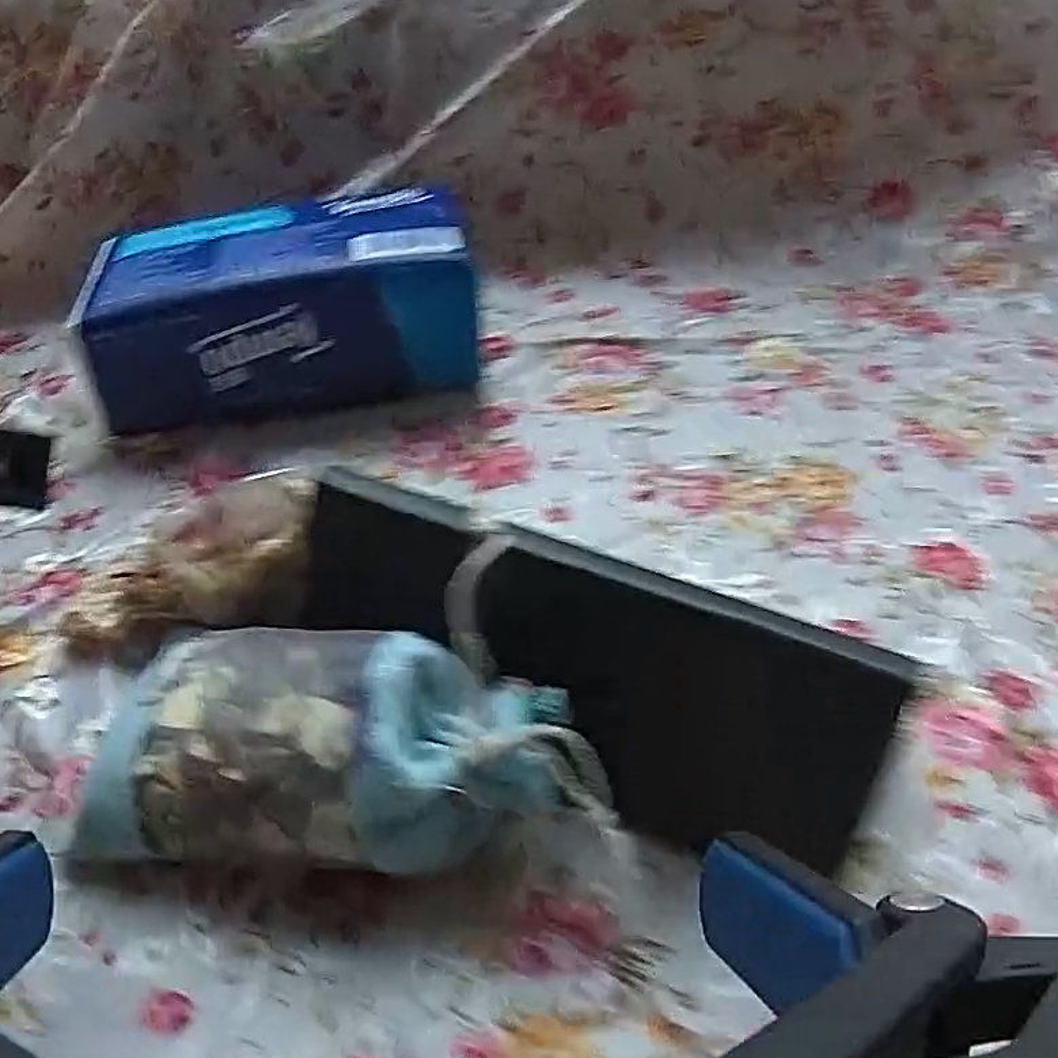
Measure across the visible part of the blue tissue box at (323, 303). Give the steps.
Actual size ≈ 15.5 cm
Opposite edges: (73, 335), (476, 285)
Apparent size = √((476 − 73)² + (335 − 285)²) = 406 px
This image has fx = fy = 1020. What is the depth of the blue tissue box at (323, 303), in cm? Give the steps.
Depth = focal length × actual size ÷ apparent size = 1020 × 15.5 ÷ 406 = 38.9 cm
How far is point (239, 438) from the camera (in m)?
0.40
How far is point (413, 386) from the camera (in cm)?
39.9
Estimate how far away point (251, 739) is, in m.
0.25
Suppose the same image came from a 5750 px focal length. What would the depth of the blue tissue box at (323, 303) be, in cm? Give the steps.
Depth = focal length × actual size ÷ apparent size = 5750 × 15.5 ÷ 406 = 219.5 cm
